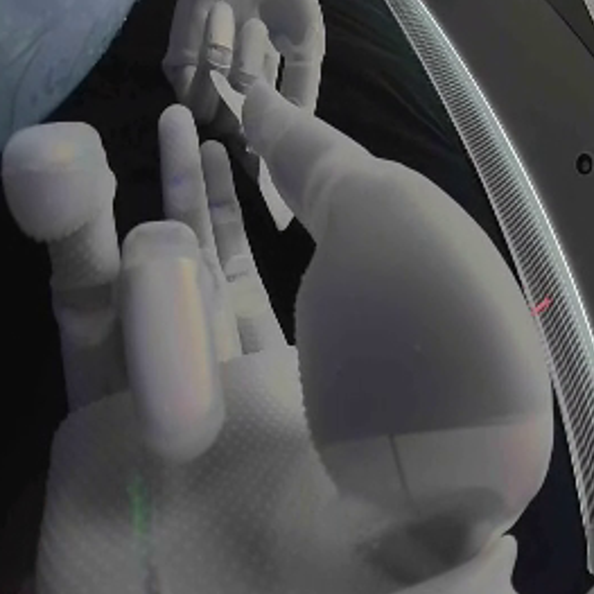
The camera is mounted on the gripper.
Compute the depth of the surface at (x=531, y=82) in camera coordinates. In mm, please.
1014 mm.
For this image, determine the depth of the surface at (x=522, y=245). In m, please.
1.202 m.
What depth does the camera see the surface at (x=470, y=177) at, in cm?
137.4 cm.
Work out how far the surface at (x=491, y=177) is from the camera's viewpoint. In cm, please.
131.9 cm.
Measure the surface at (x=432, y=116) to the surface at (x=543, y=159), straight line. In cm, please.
61.2 cm.
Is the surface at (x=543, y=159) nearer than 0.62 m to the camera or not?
Nope.
